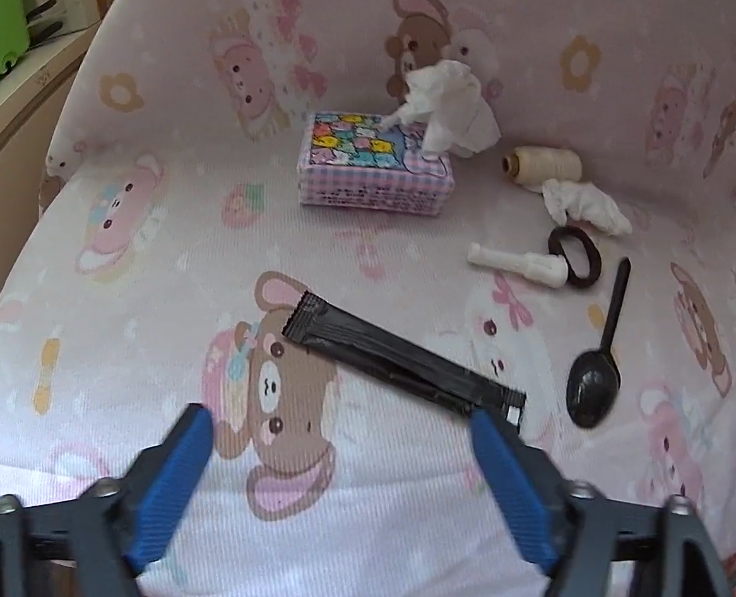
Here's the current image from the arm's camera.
Prompt: How far is the pink cartoon-print chair seat at x=141, y=273 from where the picture was taken?
Response: 0.156 metres

Prompt: Give me the depth of the crumpled white tissue at x=584, y=202.
Response: 0.202 metres

Prompt: For this image, is the camera closer to the tissue pack at x=375, y=167 or not, when compared with the long black wrapper at x=401, y=361?
Response: nope

Prompt: How far is point x=228, y=355 from me, looking through this camera?
Response: 0.143 metres

Prompt: If I'm looking through this camera, how far away is the black plastic spoon at x=595, y=368?
Response: 0.156 metres

Prompt: Estimate how far from the lens point x=109, y=336 is.
Response: 0.139 metres

